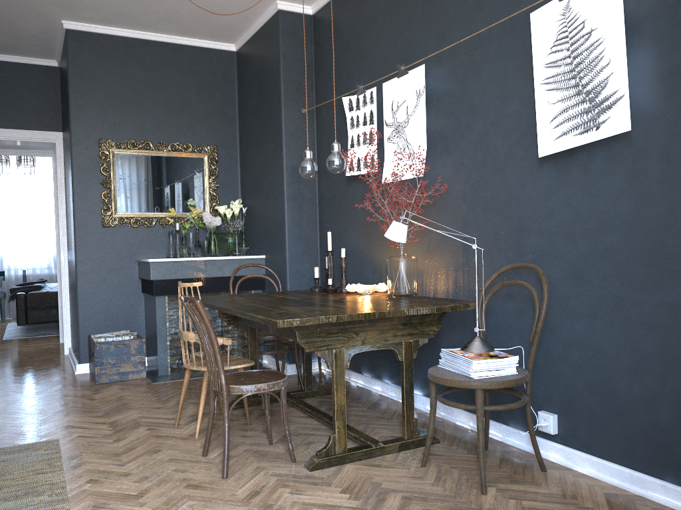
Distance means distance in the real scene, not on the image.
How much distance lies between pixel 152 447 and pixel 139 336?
2.00m

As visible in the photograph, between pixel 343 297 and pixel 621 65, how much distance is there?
74.3 inches

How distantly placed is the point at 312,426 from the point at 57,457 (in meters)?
1.32

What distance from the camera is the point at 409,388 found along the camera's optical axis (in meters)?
2.95

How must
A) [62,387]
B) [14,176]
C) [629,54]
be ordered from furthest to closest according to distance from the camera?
[14,176], [62,387], [629,54]

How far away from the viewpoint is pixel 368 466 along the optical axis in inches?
107

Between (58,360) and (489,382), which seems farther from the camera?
(58,360)

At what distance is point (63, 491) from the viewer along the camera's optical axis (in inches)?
99.5

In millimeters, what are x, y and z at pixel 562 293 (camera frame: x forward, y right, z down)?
(2692, 1012, 135)

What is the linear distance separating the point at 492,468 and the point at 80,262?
3.91 metres

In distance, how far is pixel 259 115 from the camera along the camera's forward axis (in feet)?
17.1

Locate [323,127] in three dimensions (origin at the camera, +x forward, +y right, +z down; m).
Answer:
(4.77, -0.14, -1.11)

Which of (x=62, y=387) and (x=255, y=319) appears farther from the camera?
(x=62, y=387)

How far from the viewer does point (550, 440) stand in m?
2.79

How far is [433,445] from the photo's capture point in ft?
9.83

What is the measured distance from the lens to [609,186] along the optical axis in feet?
8.05

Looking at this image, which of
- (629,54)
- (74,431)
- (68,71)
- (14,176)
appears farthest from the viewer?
(14,176)

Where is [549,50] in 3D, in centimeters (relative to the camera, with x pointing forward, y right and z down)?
(258, 92, -94)

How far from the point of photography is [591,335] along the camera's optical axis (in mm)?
2560

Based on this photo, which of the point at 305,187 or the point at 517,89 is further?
the point at 305,187

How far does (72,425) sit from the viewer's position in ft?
11.6

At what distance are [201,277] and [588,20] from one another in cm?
356

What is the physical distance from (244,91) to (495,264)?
3.42 m
